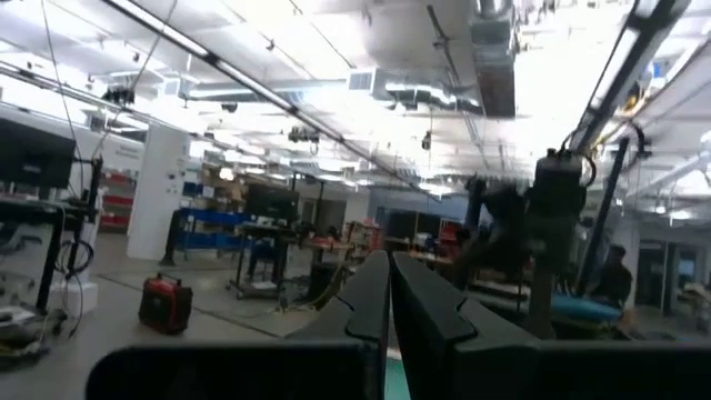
Looking at this photo, what's the depth of pixel x=49, y=277 (centimetres)? Reply in plain English.
Approximately 329 centimetres.

Depth of pixel x=148, y=86 from the viewer (centimetres)? Reply in plain English.
Approximately 590 centimetres.

Which one is less deep in the scene, pixel x=509, y=21 or pixel x=290, y=232? Reply in plain English.
The closer one is pixel x=509, y=21.

What's the depth to pixel x=189, y=355 (centimetres)? Reply in plain English.
3 centimetres, roughly.

Need depth of pixel x=280, y=63 from the camera. [centimetres] Reply in plain English.
It's roughly 467 centimetres from the lens.

Please compute the straight-line distance between pixel x=49, y=277 and pixel x=280, y=63. [centimetres] Reply in plain English.
It's about 340 centimetres.

